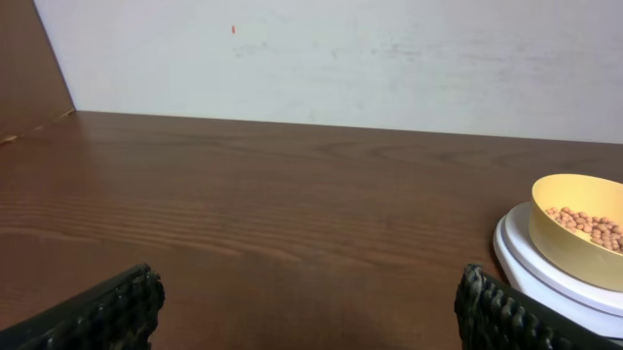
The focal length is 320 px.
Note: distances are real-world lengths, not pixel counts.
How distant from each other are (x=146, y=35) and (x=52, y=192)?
0.312m

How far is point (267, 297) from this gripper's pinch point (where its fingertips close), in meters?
0.200

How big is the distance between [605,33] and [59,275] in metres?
0.796

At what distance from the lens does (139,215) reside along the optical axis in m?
0.367

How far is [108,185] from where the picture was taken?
0.417m

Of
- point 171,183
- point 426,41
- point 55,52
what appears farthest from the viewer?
point 55,52

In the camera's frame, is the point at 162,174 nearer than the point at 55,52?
Yes

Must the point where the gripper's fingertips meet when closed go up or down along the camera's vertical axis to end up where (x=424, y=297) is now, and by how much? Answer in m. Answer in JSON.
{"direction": "down", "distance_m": 0.076}

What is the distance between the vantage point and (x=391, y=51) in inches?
20.96

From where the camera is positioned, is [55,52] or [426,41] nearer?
[426,41]

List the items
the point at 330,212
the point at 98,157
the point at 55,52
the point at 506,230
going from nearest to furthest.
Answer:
the point at 506,230
the point at 330,212
the point at 98,157
the point at 55,52

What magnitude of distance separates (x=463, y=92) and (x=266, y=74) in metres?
0.354

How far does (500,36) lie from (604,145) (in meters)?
0.291

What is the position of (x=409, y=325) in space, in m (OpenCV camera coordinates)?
(0.078, 0.123, 0.259)

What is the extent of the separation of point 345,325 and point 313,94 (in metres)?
0.424

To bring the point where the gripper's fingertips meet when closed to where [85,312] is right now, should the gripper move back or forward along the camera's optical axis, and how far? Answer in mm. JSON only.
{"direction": "back", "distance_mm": 29}

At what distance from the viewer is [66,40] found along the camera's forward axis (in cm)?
56.7

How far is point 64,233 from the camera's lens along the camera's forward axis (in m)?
0.336

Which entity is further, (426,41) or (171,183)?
(426,41)

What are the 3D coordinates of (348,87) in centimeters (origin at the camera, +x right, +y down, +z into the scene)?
(6.1, -15.8, 57.0)

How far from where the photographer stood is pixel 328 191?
1.383 feet

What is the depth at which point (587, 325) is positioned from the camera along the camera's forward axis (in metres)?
0.238

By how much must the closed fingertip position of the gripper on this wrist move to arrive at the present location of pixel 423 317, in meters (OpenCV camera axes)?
(0.093, 0.086, 0.170)

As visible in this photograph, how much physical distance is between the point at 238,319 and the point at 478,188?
0.355m

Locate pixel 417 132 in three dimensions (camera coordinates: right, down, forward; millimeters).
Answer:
(192, -80, 591)

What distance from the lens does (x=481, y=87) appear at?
551 mm

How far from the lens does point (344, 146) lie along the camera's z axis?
1.755 ft
